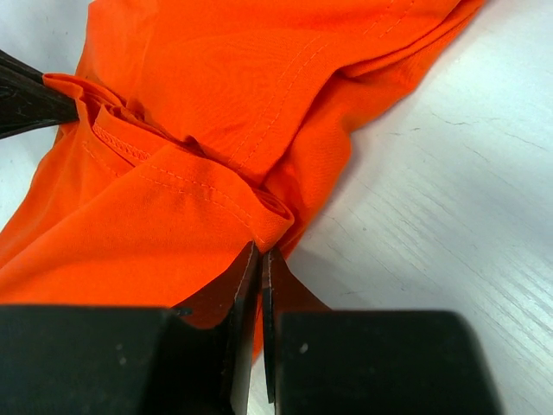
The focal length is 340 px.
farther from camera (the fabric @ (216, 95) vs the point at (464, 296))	fabric @ (216, 95)
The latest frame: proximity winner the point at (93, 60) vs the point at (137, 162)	point at (137, 162)
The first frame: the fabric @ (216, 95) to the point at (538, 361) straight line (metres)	0.15
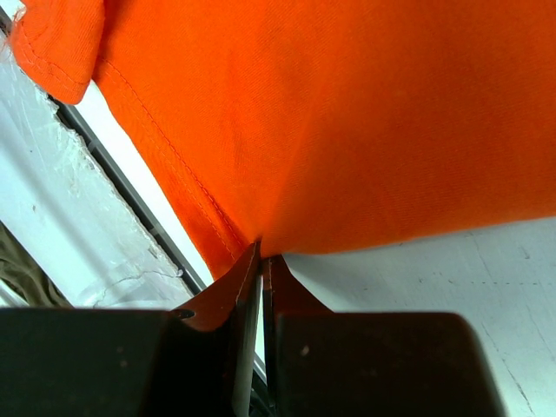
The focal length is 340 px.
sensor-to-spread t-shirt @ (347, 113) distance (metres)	0.09
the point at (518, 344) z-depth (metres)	0.10
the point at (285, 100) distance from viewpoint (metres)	0.10
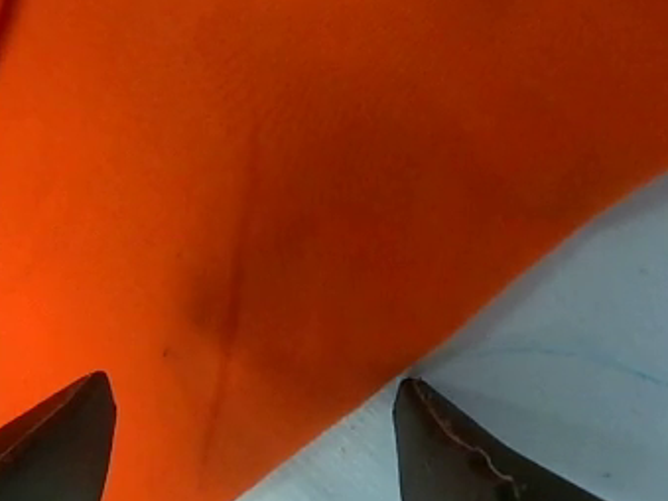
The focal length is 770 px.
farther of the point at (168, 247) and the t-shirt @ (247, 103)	point at (168, 247)
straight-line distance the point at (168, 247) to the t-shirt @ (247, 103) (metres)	0.04
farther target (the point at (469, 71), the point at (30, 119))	point at (30, 119)
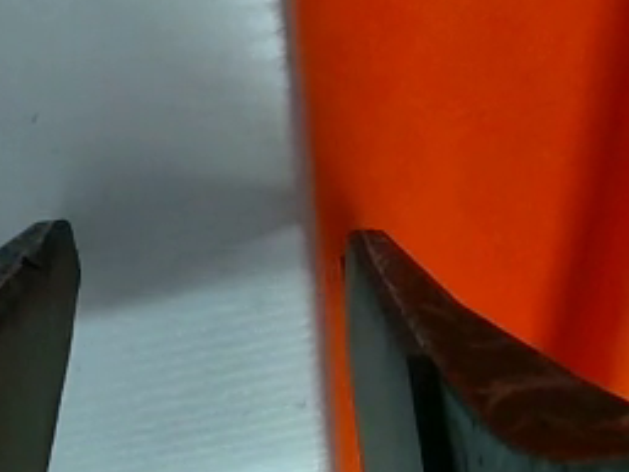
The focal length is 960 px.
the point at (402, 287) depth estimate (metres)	0.12
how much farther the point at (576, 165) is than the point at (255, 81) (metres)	0.02
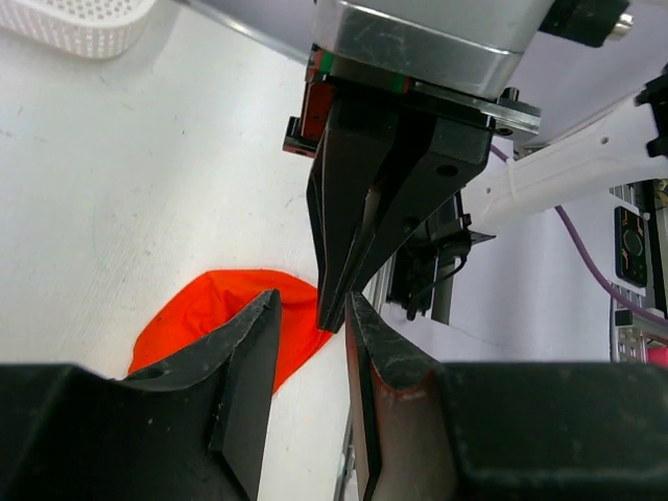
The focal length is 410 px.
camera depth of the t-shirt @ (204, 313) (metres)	0.46
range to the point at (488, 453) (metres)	0.03
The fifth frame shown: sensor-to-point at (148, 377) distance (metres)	0.07
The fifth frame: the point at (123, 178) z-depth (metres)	0.48
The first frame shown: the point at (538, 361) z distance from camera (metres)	0.10
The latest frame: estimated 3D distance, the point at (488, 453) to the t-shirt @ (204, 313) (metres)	0.46
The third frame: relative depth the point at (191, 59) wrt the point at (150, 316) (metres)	-0.03
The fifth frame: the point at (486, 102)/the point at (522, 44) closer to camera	point at (522, 44)
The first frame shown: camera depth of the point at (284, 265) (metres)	0.11
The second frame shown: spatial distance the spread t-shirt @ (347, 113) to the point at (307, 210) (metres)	0.04
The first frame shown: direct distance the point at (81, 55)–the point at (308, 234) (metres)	0.20
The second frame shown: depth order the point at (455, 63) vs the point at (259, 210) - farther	point at (259, 210)
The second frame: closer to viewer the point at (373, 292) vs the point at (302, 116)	point at (302, 116)
